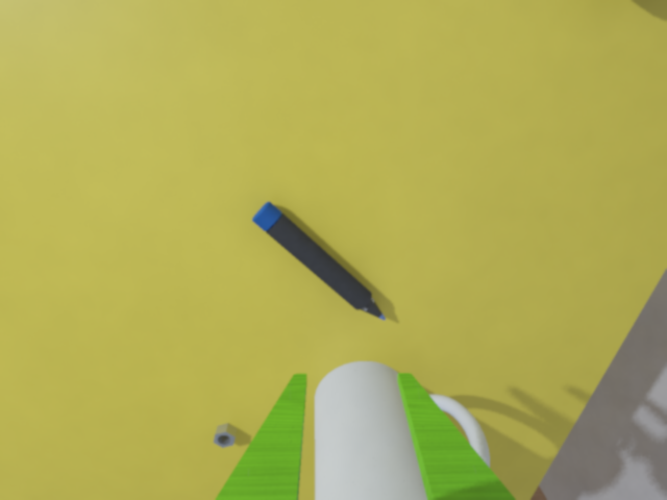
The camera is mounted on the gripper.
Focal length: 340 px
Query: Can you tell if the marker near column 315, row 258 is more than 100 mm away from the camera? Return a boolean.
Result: True
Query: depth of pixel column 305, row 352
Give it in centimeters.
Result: Pixel column 305, row 352 sits about 25.6 cm away.
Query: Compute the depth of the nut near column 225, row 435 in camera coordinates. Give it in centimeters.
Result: Close to 28.3 cm.
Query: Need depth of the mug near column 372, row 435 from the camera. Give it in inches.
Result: 7.9 in or so.
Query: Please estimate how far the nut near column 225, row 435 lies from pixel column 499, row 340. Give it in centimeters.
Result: Close to 23.5 cm.
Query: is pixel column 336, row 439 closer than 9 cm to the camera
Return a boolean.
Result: False
